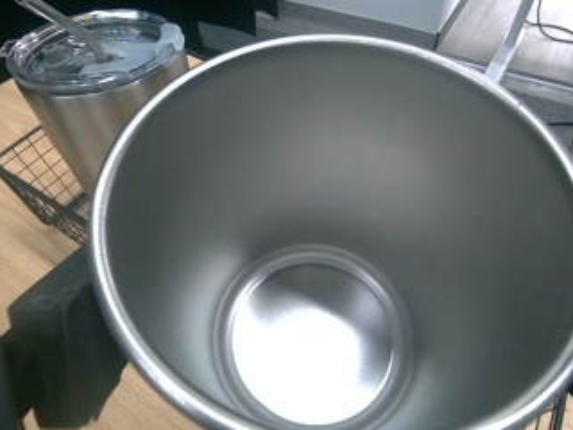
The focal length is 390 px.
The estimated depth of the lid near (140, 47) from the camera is 8 in.
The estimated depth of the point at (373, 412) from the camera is 4 in.
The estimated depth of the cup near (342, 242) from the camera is 5 in.
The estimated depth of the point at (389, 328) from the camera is 4 in.
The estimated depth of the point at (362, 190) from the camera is 4 in.
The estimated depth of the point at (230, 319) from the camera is 4 in.
